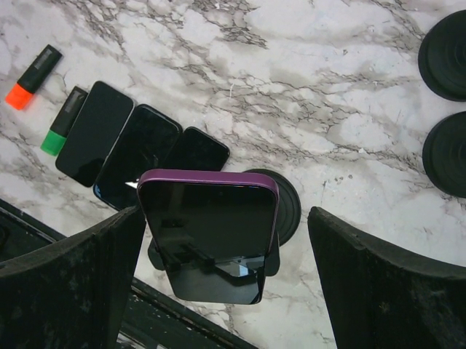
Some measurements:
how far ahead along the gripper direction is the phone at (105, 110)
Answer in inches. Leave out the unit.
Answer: 9.9
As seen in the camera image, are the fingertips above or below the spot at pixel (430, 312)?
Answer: above
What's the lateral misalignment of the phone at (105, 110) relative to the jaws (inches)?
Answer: 6.9 to the left
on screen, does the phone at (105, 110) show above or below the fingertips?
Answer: above
